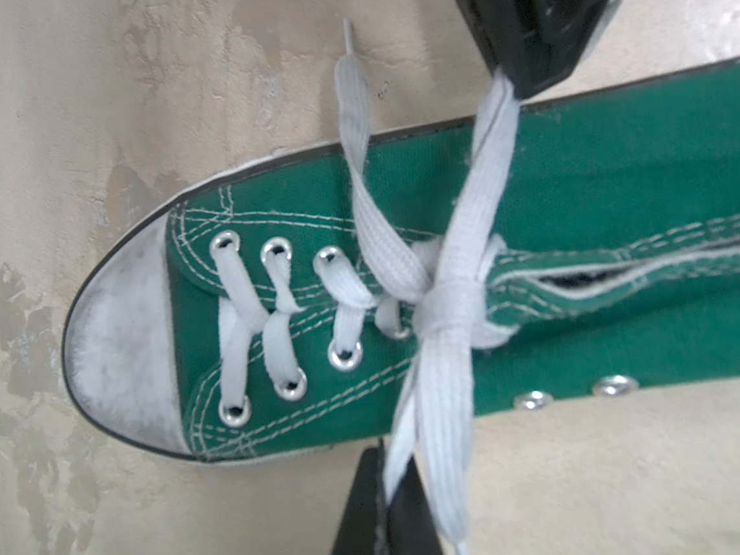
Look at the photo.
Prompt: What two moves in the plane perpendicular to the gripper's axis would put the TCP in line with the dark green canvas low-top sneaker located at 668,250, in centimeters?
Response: 5.9 cm to the right, 4.2 cm up

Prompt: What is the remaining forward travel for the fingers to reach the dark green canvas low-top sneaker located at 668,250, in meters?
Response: ~0.016 m

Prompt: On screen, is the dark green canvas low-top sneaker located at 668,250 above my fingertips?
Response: yes

